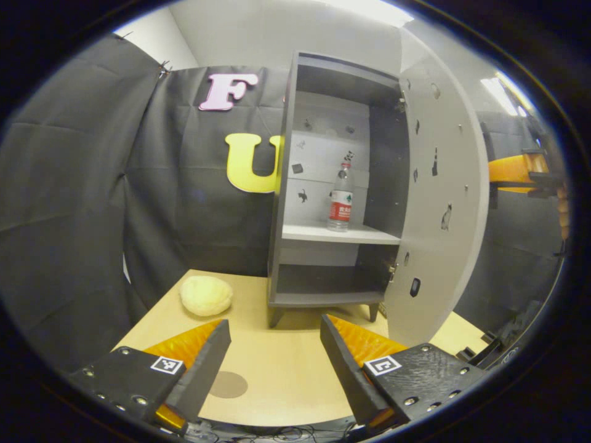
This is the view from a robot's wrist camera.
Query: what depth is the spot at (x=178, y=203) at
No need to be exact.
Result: Its depth is about 700 millimetres.
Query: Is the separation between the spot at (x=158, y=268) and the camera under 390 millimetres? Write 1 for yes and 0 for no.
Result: 0
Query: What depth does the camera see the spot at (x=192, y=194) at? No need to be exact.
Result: I'd say 707 millimetres.
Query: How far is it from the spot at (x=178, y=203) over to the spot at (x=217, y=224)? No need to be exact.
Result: About 193 millimetres, straight-line.
